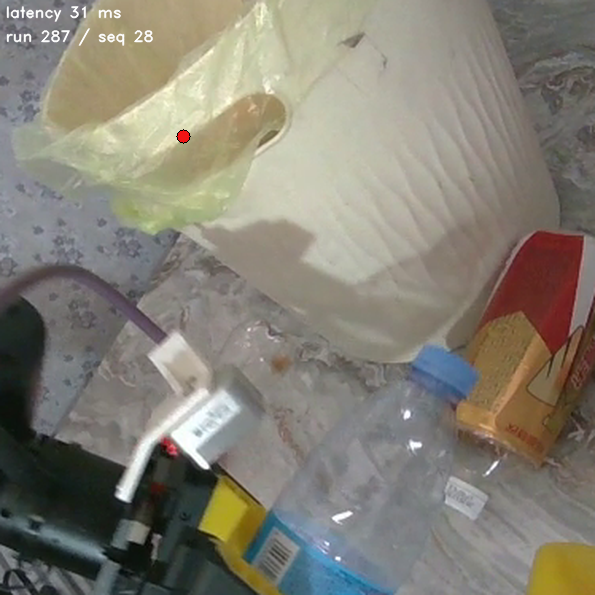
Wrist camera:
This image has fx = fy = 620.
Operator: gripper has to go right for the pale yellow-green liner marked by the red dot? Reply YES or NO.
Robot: NO
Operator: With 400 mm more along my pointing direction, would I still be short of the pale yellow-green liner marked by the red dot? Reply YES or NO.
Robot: NO
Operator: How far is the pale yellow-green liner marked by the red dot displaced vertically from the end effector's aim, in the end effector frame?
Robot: Shift 36 mm up to line up.
